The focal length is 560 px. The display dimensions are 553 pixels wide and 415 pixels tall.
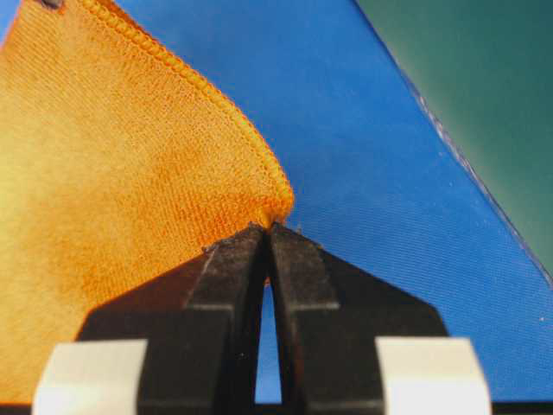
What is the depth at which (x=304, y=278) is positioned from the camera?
0.10 meters

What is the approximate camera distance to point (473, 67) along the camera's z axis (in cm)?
28.8

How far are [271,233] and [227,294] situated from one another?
0.04 metres

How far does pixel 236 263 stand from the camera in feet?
0.38

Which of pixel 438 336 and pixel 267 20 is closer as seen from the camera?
pixel 438 336

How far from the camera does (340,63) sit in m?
0.30

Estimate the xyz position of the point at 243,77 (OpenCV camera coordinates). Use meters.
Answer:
(-0.016, -0.073, 0.295)

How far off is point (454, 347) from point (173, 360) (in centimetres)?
3.9

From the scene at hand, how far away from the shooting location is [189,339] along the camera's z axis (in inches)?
3.14

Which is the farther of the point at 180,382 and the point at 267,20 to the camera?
the point at 267,20

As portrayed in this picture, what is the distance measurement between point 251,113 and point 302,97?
0.03 metres

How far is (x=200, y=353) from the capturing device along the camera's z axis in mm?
78

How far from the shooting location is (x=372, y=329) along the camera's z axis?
81mm

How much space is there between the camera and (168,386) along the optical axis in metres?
0.08

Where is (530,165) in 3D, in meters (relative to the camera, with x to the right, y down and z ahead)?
(0.126, -0.025, 0.275)

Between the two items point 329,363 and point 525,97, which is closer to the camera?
point 329,363

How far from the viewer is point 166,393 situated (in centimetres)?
7.7

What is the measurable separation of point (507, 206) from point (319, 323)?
220mm

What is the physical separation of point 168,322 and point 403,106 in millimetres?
235

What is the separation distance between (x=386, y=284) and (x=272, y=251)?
36 millimetres

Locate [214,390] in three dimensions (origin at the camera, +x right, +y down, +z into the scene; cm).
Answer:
(-0.8, 2.4, 7.8)
